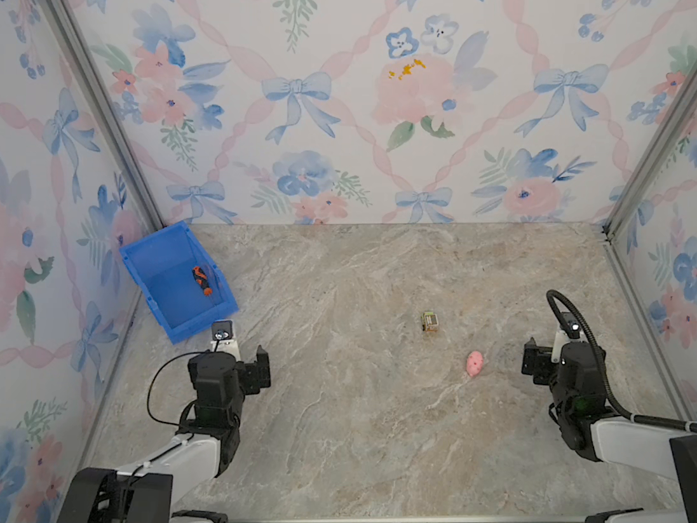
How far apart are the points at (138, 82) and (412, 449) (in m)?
0.898
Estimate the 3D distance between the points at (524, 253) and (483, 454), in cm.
52.4
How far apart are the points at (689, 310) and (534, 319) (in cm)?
30.4
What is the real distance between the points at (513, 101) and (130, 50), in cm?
76.8
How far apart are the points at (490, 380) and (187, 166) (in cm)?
83.3
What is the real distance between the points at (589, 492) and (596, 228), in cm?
69.6
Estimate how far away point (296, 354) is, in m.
0.997
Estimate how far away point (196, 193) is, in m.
1.182
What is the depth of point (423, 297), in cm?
109.1
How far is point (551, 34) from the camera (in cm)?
89.3
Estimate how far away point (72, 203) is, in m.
0.906
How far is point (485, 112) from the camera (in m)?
1.007
